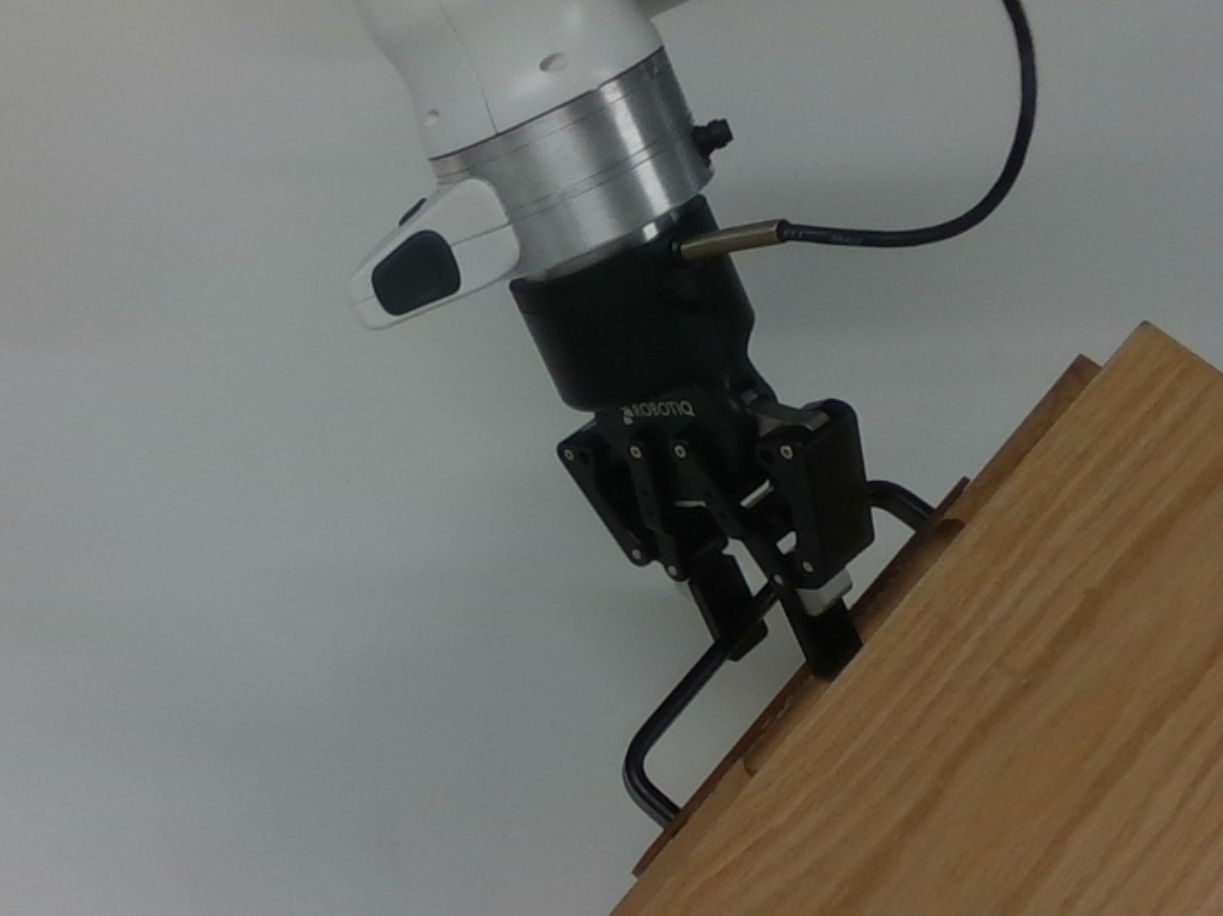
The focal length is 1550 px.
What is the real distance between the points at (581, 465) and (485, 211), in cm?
13.8
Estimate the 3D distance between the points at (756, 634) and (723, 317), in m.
0.148
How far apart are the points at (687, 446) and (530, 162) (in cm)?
11.5
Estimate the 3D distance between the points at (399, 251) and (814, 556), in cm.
17.3
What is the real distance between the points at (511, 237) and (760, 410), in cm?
10.3
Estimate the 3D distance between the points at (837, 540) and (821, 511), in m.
0.022
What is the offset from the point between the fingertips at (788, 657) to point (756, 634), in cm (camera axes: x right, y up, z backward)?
-0.8, 0.6, -2.2
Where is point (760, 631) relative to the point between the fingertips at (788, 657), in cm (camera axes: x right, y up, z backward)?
-0.6, 0.8, -2.3
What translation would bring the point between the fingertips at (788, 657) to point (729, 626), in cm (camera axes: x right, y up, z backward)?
-2.0, 1.0, -1.5
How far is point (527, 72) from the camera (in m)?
0.485
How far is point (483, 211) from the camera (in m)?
0.506
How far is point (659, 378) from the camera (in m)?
0.519
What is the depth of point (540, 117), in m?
0.487
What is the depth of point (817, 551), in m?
0.520
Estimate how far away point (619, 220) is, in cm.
49.7
